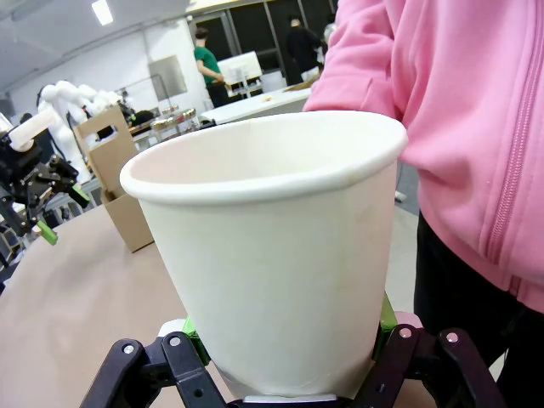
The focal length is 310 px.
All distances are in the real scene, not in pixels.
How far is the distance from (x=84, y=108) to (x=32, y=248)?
5.267ft

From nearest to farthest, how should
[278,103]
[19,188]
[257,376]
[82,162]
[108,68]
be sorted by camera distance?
[257,376], [19,188], [278,103], [82,162], [108,68]

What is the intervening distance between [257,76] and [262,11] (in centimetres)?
193.2

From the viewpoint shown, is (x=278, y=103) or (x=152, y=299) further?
(x=278, y=103)

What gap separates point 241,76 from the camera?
447.6cm

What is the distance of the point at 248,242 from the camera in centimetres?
6.1

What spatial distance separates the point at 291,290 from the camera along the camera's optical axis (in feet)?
0.220

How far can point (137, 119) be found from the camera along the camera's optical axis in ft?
6.706

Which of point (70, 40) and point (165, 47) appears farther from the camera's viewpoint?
point (165, 47)

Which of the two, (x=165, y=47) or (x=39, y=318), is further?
(x=165, y=47)

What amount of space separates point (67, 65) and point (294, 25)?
13.864 ft

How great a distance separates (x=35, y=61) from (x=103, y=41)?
1.387 metres

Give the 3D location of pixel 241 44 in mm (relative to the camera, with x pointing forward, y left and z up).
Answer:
(5391, 586, 3223)

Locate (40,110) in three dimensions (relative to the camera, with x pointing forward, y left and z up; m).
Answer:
(1.524, 1.498, 0.653)

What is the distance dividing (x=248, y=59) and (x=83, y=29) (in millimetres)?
2751

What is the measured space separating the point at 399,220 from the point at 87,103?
2277 mm

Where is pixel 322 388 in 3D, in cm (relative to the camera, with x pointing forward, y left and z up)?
(8.8, -1.6, -5.7)

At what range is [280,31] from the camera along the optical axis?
5385 millimetres

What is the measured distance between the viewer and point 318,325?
0.242 feet

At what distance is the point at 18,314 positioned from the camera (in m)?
0.385

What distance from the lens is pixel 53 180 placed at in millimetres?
391

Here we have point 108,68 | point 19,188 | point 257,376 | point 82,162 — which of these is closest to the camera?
point 257,376

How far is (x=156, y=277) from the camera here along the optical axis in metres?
0.388
